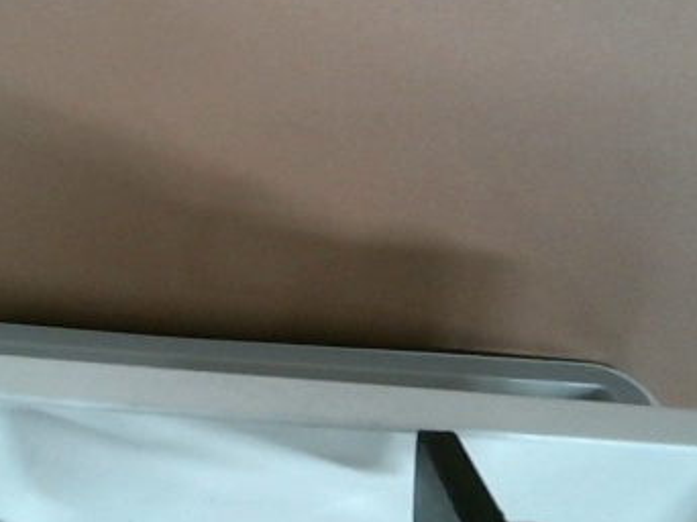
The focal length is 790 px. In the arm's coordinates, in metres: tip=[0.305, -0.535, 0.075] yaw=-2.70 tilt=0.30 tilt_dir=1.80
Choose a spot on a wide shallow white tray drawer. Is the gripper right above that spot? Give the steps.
Wide shallow white tray drawer: pixel (188, 443)
Where the gripper would land: (192, 420)
Gap right in the picture ≈ -0.001 m
Gap up in the picture ≈ -0.007 m
Picture right, in the arm's axes = (cos(yaw), sin(yaw)) = (cos(-2.70), sin(-2.70)) = (-0.904, -0.427)
Picture up, in the arm's axes = (-sin(yaw), cos(yaw)) = (0.427, -0.904)
Move = gap right × picture right + gap up × picture up = -0.001 × (-0.904, -0.427) + (-0.007) × (0.427, -0.904) = (-0.002, 0.007) m
Goal = tip + move = (0.305, -0.535) + (-0.002, 0.007) = (0.303, -0.528) m
Length of the move = √((-0.002)² + 0.007²) = 0.007 m
Lined up (within 0.02 m)? 0.007 < 0.02, so yes
